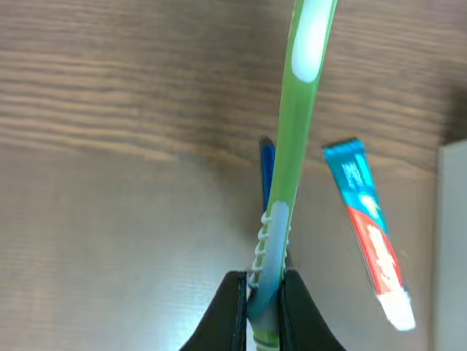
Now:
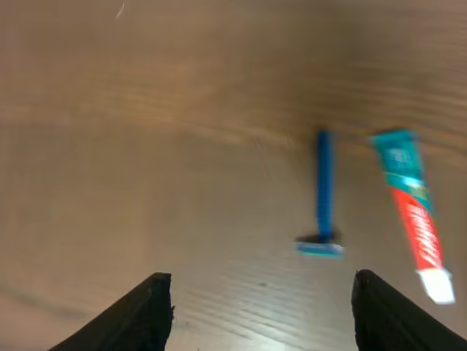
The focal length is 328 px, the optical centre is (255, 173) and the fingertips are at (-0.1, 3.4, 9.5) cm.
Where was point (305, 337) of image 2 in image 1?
out of view
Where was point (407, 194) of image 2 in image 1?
[363, 214]
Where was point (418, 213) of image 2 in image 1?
[376, 234]
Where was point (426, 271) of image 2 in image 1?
[385, 296]
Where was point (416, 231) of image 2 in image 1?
[376, 253]
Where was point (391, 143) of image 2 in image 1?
[344, 157]
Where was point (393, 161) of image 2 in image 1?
[347, 178]
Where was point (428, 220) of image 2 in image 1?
[385, 241]
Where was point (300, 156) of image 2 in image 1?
[237, 174]
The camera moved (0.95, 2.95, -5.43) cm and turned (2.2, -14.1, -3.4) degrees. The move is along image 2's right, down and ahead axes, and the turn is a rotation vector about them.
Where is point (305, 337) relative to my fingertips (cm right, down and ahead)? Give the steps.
In image 1: out of view, so can't triangulate
Estimated depth ≈ 29.0 cm
Right of the camera = (x - centre x) · depth / focal length = (305 - 255) · 29.0 / 328 = 4.4 cm
Down from the camera = (y - centre y) · depth / focal length = (337 - 173) · 29.0 / 328 = 14.5 cm
From the fingertips = (right, down, depth) - fingertips = (4.4, 14.5, 29.0) - (-0.1, 3.4, 9.5) = (4.5, 11.1, 19.5) cm
Would the fingertips close on that exact spot? no
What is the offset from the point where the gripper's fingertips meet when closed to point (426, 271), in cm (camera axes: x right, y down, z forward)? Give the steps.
In image 1: (385, 296)
Lens distortion: small
With the camera's turn undone = (385, 296) rotated by (-2.2, 14.1, 3.4) degrees = (484, 341)
Parallax in y = 341 - 271 = 70 px
Pixels from centre = 341 - 173 = 168 px
Depth = (focal length · move down - pixels from centre · move ahead) / parallax = (328 · 2.95 - 168 · (-5.43)) / 70 = (967.6 - (-912.24)) / 70 = 1879.84 / 70 = 26.9 cm
Right of the camera ≈ 14.2 cm
Down from the camera ≈ 8.1 cm
From the fingertips = (right, down, depth) - fingertips = (14.2, 8.1, 26.9) - (-0.1, 3.4, 9.5) = (14.3, 4.7, 17.4) cm
Would the fingertips close on that exact spot? no
